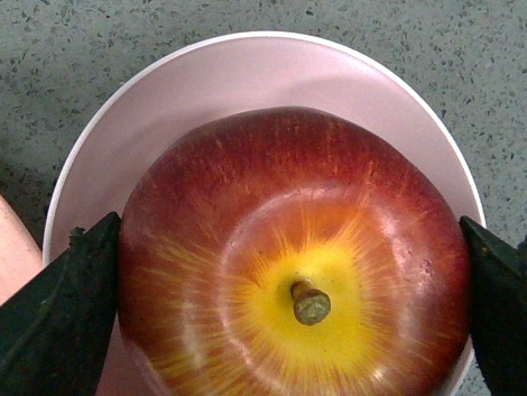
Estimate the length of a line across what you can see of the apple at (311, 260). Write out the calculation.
Real size ≈ 6.8 cm
Endpoints: (119, 260), (468, 260)
Size in pixels = 468 − 119 = 349 px
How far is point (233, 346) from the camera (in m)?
0.076
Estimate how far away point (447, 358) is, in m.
0.080
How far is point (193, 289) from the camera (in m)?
0.077
